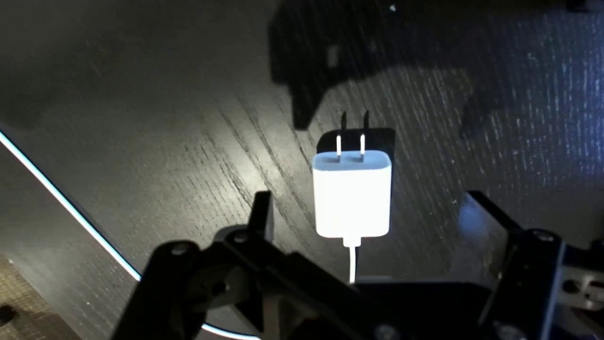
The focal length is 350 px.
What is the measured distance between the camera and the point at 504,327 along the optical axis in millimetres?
70

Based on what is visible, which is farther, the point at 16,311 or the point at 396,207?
the point at 16,311

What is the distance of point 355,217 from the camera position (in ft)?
0.67

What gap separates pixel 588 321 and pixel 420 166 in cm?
11.6

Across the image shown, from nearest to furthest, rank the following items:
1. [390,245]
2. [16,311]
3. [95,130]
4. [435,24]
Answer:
[435,24]
[95,130]
[390,245]
[16,311]

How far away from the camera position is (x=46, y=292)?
271 mm

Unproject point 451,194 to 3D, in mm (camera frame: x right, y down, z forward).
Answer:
(93, 16, 220)

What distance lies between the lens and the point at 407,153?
0.21 m

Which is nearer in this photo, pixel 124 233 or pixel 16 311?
pixel 124 233

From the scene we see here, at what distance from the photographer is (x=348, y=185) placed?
0.20 meters

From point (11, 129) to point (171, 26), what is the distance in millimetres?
126

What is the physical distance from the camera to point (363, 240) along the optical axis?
0.24 metres

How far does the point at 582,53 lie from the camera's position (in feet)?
0.60

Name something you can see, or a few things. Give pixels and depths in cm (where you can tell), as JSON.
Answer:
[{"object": "thin white cable", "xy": [352, 264]}, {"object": "dark desk", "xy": [189, 118], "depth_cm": 20.8}]

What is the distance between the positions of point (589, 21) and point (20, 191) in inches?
13.89

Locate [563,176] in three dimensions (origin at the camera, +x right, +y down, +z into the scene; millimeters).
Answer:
(158, 4, 211)

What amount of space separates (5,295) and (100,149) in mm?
1459

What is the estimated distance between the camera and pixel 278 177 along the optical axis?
221mm
